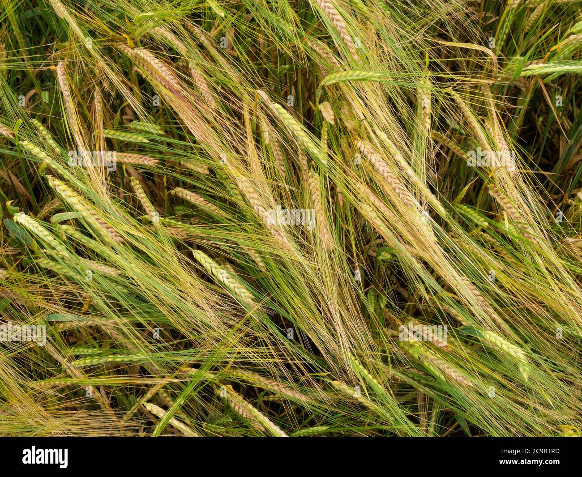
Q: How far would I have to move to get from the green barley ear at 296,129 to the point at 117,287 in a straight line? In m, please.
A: 0.223
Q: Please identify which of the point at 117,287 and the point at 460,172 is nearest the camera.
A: point at 117,287
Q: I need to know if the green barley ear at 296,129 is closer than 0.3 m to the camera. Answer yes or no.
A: no
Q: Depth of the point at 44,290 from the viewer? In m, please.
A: 0.659
